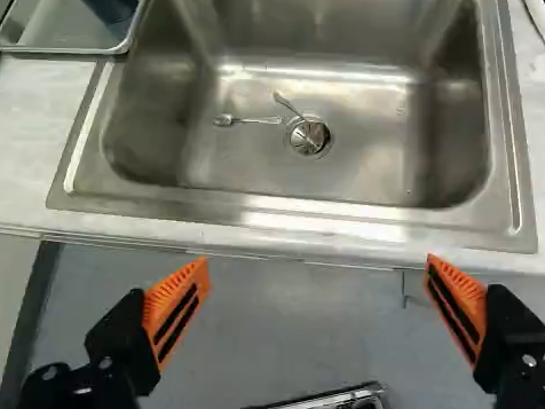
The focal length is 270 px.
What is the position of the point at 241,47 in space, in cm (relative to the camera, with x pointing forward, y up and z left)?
(59.8, 33.8, 6.7)

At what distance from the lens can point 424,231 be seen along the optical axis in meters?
0.324

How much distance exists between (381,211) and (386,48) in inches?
15.54

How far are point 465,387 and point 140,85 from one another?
1.354 meters

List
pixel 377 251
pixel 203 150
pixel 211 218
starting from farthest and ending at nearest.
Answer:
pixel 203 150, pixel 211 218, pixel 377 251

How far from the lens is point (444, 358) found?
95.4cm

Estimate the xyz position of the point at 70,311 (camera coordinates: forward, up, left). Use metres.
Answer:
(1.212, -0.424, 0.795)

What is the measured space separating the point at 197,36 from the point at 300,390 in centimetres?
115.7

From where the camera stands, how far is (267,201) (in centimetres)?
36.1

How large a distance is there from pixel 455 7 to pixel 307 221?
0.438m

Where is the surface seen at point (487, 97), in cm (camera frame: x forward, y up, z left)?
(33.9, 15.0, -30.0)

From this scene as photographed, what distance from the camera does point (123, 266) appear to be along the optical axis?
120.7 centimetres

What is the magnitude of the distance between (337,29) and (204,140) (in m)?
0.352

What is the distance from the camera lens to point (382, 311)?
3.369ft

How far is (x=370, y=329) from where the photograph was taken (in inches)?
40.35

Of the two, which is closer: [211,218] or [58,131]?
[211,218]

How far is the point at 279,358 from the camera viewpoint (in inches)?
41.57

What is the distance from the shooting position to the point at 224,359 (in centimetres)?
108.7

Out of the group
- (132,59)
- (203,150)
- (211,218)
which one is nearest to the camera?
(211,218)

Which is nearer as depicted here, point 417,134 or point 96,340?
point 96,340

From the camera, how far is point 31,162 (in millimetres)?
452

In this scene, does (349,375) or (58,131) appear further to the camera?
(349,375)

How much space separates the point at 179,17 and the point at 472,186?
554 millimetres
